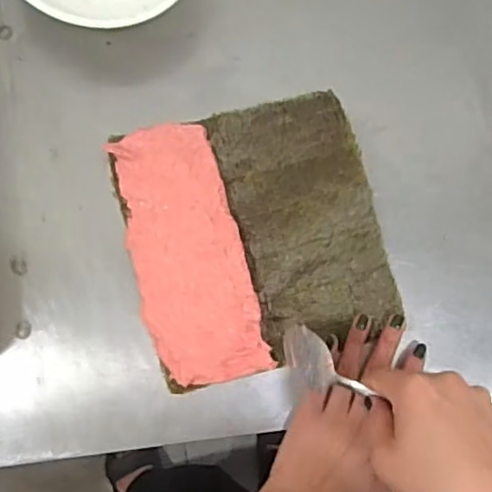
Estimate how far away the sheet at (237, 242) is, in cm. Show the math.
Edges: (208, 119), (275, 368)
Actual span: about 19.4 cm
Span in the image = sqrt((275 - 208)^2 + (368 - 119)^2) = 258 px
Focal length: about 630 px
Depth = focal length * actual span / span in the image = 630 * 19.4 / 258 = 47.4 cm
